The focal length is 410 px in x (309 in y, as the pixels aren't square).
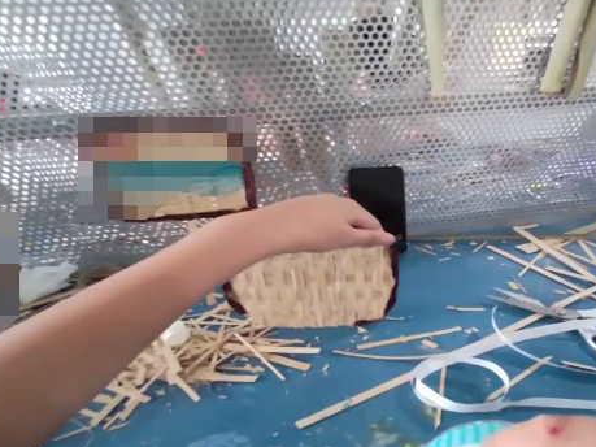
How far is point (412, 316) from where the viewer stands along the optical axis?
1.441ft

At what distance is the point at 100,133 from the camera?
523 mm

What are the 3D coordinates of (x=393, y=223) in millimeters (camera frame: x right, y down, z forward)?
(139, 0, 575)

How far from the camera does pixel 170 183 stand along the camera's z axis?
1.715ft

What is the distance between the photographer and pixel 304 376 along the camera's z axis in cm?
38.1

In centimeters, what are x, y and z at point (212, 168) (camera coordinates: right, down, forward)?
(-9.4, -8.3, 53.0)

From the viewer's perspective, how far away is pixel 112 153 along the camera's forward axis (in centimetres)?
52.1

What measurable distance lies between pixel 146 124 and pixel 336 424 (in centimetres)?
46.5

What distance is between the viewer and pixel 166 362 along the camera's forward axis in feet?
1.380

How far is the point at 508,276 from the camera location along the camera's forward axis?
0.480m

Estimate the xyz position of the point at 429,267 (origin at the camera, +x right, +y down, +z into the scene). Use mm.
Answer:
(183, 79, 541)

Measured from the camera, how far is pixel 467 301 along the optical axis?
0.446 meters

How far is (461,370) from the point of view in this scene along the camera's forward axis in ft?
1.152

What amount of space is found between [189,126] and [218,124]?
0.105 feet
